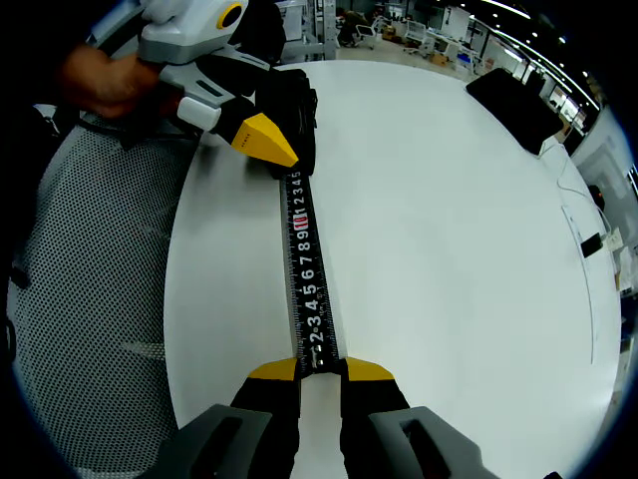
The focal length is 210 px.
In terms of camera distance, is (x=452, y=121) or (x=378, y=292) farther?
(x=452, y=121)

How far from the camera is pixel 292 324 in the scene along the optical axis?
0.135 m

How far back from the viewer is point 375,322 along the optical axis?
0.136 m

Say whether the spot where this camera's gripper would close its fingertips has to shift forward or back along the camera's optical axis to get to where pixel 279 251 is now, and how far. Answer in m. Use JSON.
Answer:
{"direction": "forward", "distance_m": 0.031}

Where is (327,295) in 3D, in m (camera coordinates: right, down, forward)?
(0.004, 0.025, 0.121)

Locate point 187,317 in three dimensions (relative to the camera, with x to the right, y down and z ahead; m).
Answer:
(-0.105, 0.051, 0.138)

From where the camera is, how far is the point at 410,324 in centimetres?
13.4

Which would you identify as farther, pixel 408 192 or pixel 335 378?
pixel 408 192

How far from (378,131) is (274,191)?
0.139m

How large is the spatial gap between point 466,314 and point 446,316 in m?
0.020

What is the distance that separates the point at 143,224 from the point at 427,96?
17.44 inches

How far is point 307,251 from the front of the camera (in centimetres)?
13.2

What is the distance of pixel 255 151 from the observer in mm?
141

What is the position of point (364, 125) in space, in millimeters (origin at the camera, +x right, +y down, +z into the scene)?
(51, -150, 211)

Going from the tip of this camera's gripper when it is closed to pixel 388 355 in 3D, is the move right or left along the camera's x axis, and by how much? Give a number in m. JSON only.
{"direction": "right", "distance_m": 0.042}

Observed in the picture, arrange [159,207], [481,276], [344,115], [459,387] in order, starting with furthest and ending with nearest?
[344,115], [159,207], [481,276], [459,387]

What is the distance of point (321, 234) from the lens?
0.161 meters

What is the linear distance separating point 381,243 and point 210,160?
0.203 metres

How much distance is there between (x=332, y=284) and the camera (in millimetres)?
146

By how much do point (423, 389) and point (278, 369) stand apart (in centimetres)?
10.7

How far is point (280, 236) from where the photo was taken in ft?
0.527

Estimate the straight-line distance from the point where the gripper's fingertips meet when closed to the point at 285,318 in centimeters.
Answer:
3.5

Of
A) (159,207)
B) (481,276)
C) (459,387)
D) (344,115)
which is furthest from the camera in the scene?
(344,115)

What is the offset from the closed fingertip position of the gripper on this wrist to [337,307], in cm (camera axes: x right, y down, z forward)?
(0.7, -2.5, 1.5)

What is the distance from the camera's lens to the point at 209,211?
0.174m

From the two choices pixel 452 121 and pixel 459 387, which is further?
pixel 452 121

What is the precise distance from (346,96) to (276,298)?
28.1 centimetres
